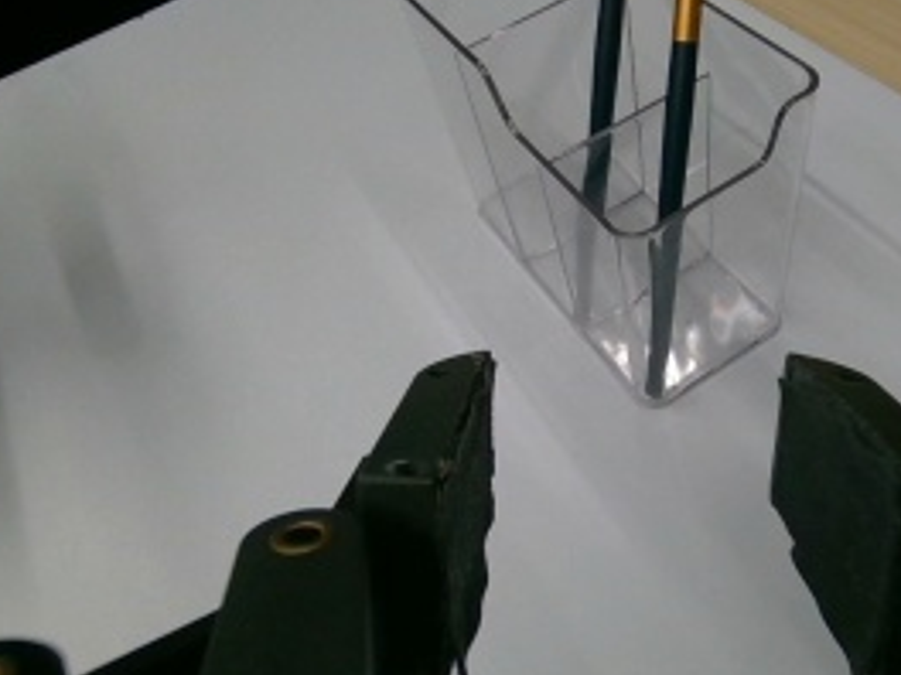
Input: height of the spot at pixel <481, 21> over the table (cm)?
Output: It's 7.9 centimetres up.
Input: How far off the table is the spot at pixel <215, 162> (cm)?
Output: Its height is 0.0 centimetres.
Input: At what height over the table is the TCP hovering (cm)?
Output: The tips are 12.5 centimetres up.
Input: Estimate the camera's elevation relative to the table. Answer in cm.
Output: The camera is at 22.3 centimetres.
